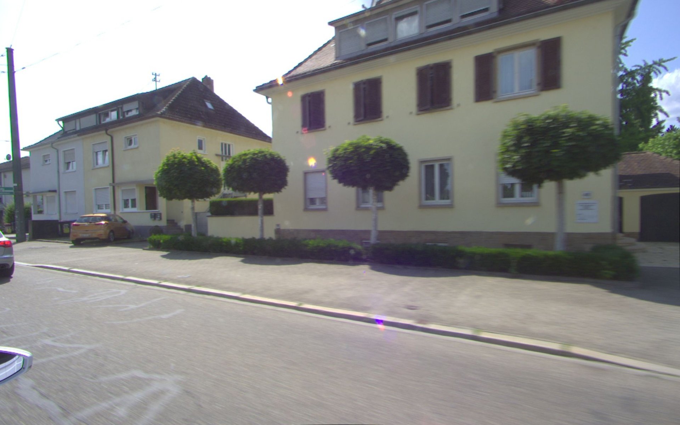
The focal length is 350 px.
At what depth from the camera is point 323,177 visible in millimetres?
14297

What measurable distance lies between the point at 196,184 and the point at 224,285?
776 centimetres

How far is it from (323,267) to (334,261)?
61 cm

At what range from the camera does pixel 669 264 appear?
9.54m

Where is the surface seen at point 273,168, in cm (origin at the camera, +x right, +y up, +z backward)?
(-234, 170, -1214)

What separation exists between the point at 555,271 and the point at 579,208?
3714 mm

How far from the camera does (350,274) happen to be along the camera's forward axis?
27.3ft

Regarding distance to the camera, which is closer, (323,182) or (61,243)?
(323,182)

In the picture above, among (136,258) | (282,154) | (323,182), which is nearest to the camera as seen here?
(136,258)

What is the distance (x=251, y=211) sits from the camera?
16466 millimetres

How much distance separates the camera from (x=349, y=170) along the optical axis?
9889 millimetres

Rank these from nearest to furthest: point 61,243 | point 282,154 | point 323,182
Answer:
1. point 323,182
2. point 282,154
3. point 61,243

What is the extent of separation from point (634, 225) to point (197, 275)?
61.3ft

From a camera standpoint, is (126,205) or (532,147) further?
(126,205)

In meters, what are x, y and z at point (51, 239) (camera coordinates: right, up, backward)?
(-17.40, -1.17, -20.94)

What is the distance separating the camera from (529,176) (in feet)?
25.5

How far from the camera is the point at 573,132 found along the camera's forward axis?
6.99 metres

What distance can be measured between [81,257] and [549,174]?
15404mm

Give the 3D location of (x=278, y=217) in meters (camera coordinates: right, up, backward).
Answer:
(-2.77, 0.05, -15.47)

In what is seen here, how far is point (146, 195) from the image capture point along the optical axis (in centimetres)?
2129

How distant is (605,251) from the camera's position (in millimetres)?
7918

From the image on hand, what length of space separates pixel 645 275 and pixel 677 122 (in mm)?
24289

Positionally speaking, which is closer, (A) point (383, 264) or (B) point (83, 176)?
(A) point (383, 264)
